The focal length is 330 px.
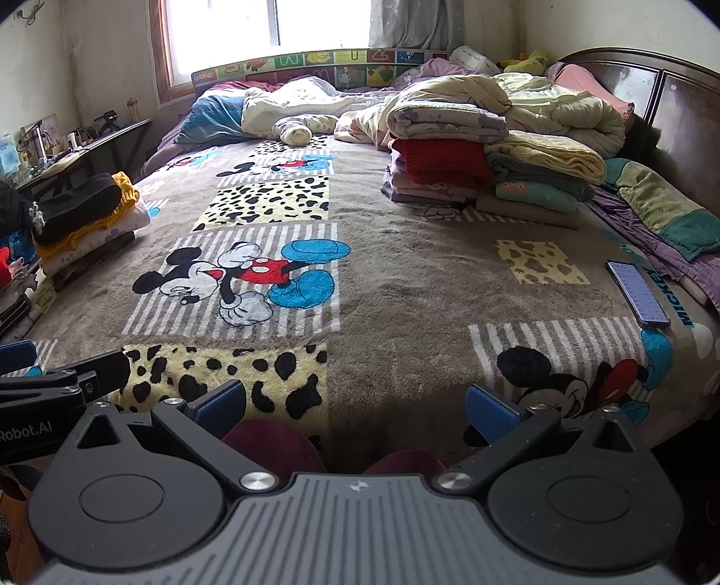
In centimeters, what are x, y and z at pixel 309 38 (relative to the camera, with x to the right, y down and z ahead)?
(-27.5, -156.9, 149.0)

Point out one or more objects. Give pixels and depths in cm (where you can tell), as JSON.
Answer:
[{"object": "dark red garment", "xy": [270, 443]}, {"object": "rumpled cream duvet", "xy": [553, 104], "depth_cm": 72.3}, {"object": "phone", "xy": [636, 293], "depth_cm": 42.5}]

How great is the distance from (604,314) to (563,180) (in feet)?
1.026

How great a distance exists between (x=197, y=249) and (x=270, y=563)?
2.080 feet

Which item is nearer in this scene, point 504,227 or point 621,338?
point 621,338

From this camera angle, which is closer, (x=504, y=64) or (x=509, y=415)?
(x=509, y=415)

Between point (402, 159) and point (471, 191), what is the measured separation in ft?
0.528

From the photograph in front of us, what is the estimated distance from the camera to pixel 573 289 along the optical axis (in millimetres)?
449

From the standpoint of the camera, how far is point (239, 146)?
4.143 feet

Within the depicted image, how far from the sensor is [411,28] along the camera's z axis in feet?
4.525

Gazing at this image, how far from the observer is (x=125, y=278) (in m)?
0.527

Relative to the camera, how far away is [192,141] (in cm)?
134.3

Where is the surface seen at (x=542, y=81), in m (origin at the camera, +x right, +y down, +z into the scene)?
(0.662, -0.800, 0.858)

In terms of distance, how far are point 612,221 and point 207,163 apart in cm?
131.9

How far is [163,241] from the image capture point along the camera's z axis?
62.8 cm

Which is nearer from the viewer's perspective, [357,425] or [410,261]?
[357,425]

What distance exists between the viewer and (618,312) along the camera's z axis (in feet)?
1.336

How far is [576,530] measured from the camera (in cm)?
3.7
